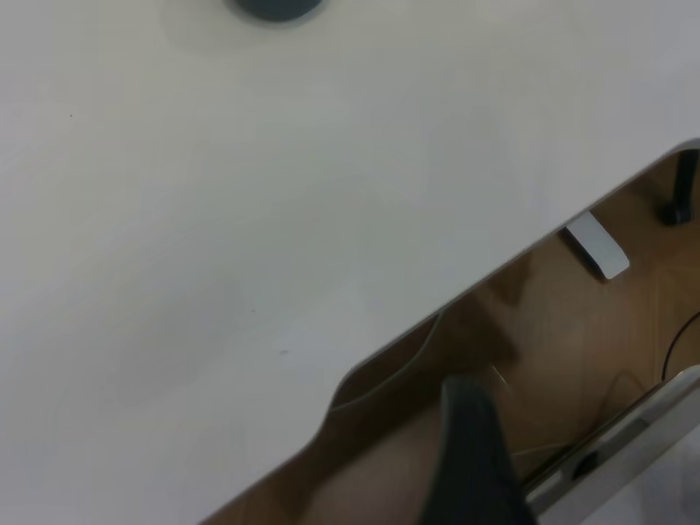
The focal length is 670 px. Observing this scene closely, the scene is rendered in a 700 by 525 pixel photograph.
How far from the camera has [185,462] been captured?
0.432 m

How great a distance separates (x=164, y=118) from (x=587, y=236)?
1128 millimetres

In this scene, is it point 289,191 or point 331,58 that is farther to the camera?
point 331,58

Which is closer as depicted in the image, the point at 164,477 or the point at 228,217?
the point at 164,477

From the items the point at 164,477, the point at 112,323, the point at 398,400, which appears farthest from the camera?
the point at 398,400

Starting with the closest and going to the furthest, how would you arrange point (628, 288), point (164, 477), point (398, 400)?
point (164, 477)
point (398, 400)
point (628, 288)

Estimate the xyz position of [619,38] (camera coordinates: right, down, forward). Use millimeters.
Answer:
(213, -189, 550)

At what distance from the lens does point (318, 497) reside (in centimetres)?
125.5

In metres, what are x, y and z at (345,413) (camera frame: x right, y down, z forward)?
(-0.024, 0.280, 1.304)

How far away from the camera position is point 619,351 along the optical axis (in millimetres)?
1368

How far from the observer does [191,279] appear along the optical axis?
0.471 metres

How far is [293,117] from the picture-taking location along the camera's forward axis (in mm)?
516

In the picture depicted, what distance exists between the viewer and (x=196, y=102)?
1.697 ft

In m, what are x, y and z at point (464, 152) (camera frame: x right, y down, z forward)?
(0.081, -0.090, 0.511)

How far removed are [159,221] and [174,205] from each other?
0.054 ft

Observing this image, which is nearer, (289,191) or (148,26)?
(289,191)

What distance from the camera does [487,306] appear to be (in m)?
1.384

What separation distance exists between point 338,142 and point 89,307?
0.704ft

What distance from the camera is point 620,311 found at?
1395mm

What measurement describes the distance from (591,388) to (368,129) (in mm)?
1005

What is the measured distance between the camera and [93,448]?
43.3 centimetres

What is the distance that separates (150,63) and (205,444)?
0.296 m

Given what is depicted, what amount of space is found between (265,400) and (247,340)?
4.3cm
